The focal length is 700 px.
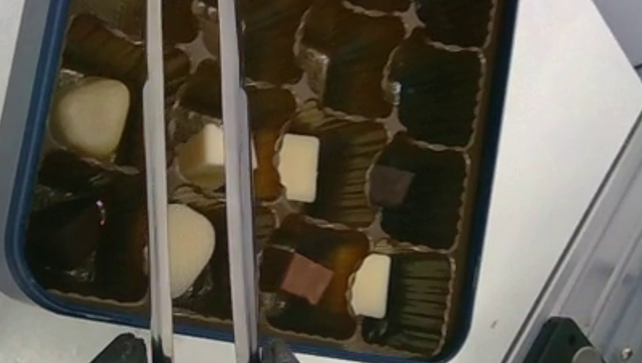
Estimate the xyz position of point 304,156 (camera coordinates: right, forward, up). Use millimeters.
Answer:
(-8, 286, 9)

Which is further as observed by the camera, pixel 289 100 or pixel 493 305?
pixel 493 305

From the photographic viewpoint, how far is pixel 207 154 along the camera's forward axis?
0.249 m

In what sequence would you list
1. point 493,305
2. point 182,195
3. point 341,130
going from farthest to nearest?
point 493,305
point 341,130
point 182,195

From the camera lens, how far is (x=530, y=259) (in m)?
0.402

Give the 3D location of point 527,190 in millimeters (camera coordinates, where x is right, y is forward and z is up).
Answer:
(112, 403, -6)

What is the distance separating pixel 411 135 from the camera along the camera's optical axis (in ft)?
0.996

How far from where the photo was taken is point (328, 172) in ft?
0.958

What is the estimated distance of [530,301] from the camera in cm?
39.9

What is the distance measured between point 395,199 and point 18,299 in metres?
0.164

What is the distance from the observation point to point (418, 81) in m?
0.306

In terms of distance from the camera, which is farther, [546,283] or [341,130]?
[546,283]

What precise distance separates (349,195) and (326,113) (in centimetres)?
3.4

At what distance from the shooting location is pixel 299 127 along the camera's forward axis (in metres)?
0.282

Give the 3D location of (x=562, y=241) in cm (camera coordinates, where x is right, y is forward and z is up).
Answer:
(13.7, 41.8, -3.6)

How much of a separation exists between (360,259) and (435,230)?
45 mm

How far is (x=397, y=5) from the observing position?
0.967 feet

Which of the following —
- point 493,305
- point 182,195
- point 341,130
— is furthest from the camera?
point 493,305

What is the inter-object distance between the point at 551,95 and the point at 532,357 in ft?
0.483

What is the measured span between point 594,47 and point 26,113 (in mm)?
354

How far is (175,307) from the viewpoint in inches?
9.85

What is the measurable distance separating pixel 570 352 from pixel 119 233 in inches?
10.92
